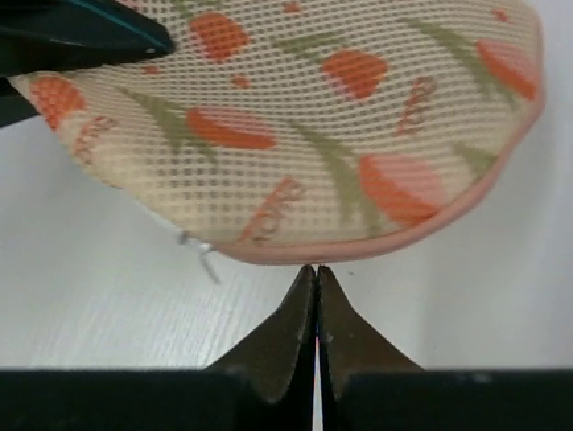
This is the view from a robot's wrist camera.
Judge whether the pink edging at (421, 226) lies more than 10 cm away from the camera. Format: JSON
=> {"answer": true}
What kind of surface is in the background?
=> A plain, pale surface
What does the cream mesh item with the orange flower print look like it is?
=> It looks like a soft fabric pouch or bag.
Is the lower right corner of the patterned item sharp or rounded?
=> It is rounded.
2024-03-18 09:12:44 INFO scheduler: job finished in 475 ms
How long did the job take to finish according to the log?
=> The job took 475 ms to finish.
